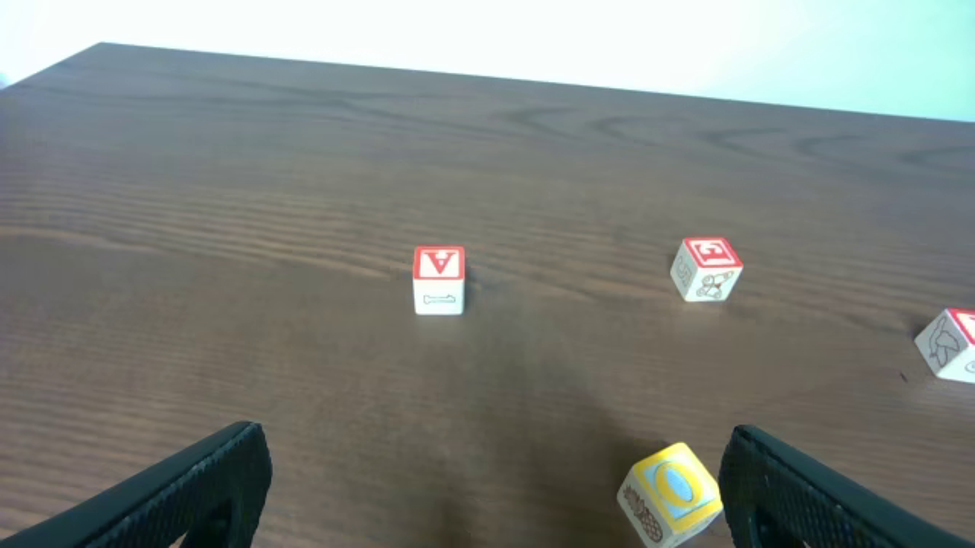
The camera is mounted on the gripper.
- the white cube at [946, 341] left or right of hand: Right.
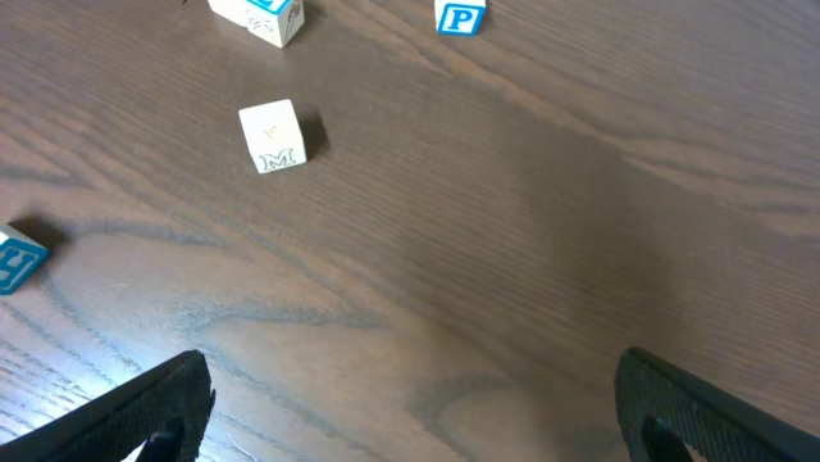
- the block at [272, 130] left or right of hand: Left.
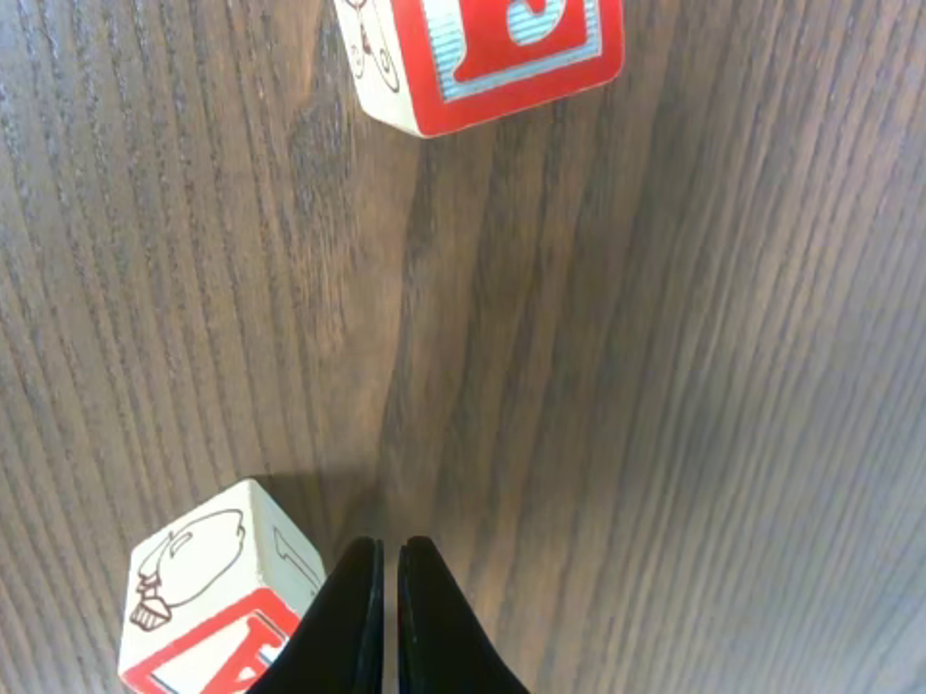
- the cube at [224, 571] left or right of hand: Left.
